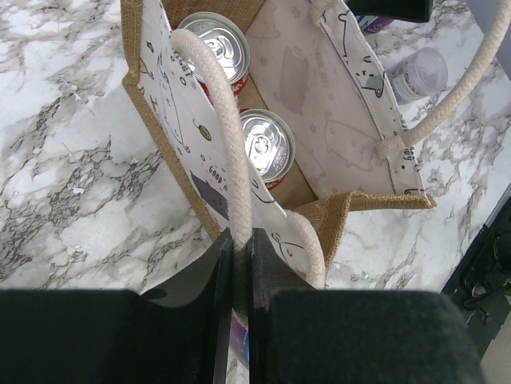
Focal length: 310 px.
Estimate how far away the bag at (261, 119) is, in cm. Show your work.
Physical span ≈ 20.2 cm
Endpoints: (171, 171), (375, 55)
Apparent span = √((375 - 171)² + (171 - 55)²) = 235 px
Depth = focal length × physical span / apparent span = 310 × 20.2 / 235 = 26.6 cm
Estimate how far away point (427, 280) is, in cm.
43.1
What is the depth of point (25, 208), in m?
0.263
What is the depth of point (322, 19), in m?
0.240
